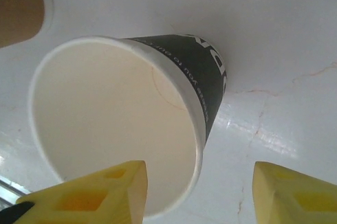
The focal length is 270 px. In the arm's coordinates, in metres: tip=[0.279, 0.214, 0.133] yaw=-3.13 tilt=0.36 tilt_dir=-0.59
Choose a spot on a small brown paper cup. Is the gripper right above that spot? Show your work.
Small brown paper cup: at (5, 2)
Spot straight below the gripper: (209, 156)
Error right in the image: about -0.170 m
Error up in the image: about 0.059 m
Image right, in the arm's axes = (cos(yaw), sin(yaw)) = (cos(-3.13), sin(-3.13)) = (-1.000, -0.012)
Image up, in the arm's axes = (-sin(yaw), cos(yaw)) = (0.012, -1.000)
Move = error right * image right + error up * image up = -0.170 * (-1.000, -0.012) + 0.059 * (0.012, -1.000) = (0.171, -0.057) m
New position = tip + move = (0.279, 0.214) + (0.171, -0.057) = (0.450, 0.157) m
Distance to move = sqrt(0.171^2 + (-0.057)^2) = 0.180 m
Lined up (within 0.02 m)? 0.180 >= 0.02, so no
